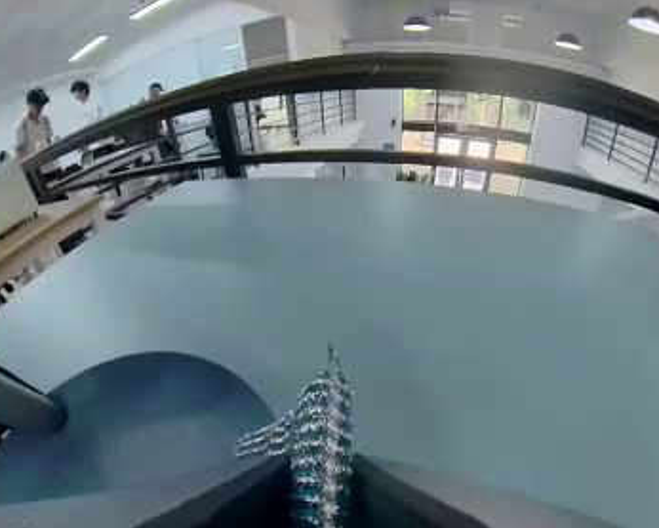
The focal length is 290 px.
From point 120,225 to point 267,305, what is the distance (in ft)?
1.628

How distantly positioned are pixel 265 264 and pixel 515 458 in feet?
1.079

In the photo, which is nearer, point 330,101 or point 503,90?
point 503,90

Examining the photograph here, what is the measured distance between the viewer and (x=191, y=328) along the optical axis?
0.273 metres

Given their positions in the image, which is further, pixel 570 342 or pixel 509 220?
pixel 509 220

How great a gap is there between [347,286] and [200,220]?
0.352 meters

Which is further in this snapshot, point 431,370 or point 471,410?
point 431,370

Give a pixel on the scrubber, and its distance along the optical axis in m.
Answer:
(315,479), 0.080 m

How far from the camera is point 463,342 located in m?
0.237

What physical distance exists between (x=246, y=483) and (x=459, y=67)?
0.770m

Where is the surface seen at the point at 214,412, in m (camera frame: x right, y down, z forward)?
(-0.083, 0.105, 0.179)

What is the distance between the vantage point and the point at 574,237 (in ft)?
1.325

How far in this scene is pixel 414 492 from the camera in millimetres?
60

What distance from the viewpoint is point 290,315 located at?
0.921ft

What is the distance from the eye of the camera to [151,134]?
2.654 m

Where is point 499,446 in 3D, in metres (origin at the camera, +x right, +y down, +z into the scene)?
(0.117, 0.118, 0.153)

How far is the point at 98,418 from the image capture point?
0.557 feet

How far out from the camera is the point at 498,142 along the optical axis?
574.9 cm
